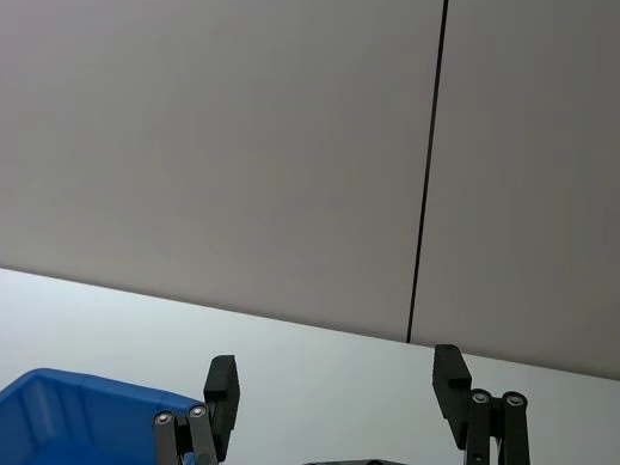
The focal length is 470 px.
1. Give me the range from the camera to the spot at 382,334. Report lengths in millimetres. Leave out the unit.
593
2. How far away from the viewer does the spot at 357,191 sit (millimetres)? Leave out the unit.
538
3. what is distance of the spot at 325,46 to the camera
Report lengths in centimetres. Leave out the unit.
49.2
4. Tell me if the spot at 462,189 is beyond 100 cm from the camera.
no
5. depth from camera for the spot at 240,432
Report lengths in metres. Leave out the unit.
0.438
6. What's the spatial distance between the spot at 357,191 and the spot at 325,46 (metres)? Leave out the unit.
0.159
